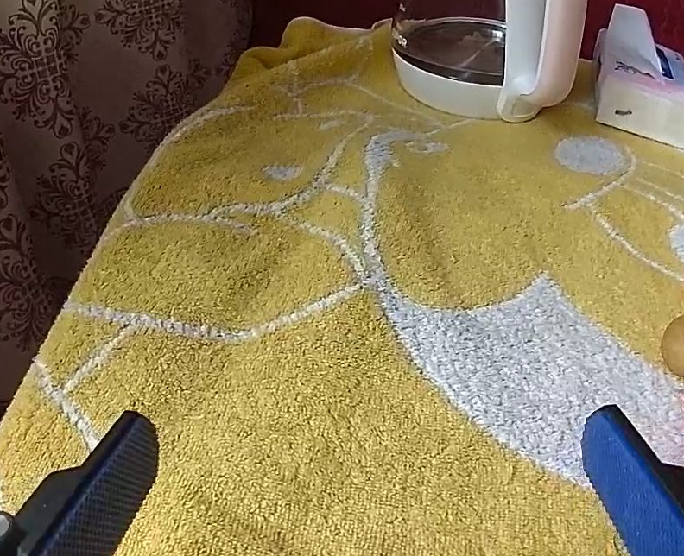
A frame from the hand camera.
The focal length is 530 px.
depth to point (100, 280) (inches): 10
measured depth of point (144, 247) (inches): 11
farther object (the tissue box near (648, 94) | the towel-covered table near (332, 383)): tissue box
